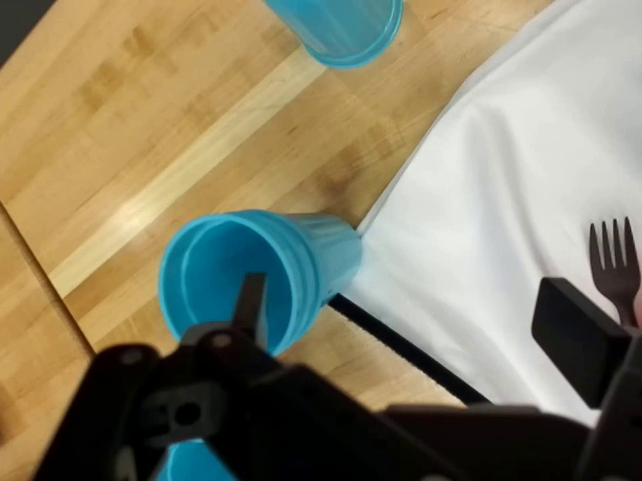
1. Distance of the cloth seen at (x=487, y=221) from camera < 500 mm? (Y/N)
Y
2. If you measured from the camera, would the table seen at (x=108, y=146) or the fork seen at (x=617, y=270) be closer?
The fork
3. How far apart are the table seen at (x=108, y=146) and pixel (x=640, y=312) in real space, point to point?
Roughly 410 mm
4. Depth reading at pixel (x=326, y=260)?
Roughly 258 mm
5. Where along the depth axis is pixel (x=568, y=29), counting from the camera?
Roughly 295 mm
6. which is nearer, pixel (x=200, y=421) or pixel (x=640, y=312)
Pixel (x=200, y=421)
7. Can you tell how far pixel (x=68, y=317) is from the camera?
Roughly 455 mm
